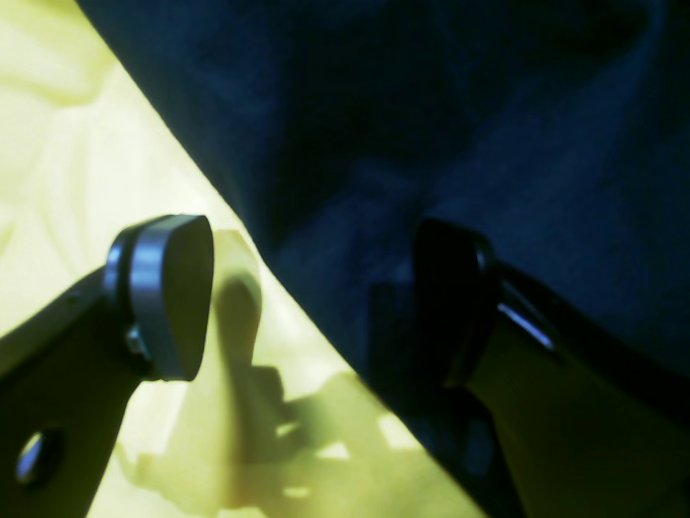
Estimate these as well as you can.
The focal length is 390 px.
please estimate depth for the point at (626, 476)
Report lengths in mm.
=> Depth: 58 millimeters.
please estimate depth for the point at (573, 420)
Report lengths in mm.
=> Depth: 64 millimeters.
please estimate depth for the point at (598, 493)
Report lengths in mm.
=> Depth: 62 millimeters.
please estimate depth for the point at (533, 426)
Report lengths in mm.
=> Depth: 72 millimeters.
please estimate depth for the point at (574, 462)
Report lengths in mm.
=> Depth: 65 millimeters.
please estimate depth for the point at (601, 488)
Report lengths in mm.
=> Depth: 62 millimeters.
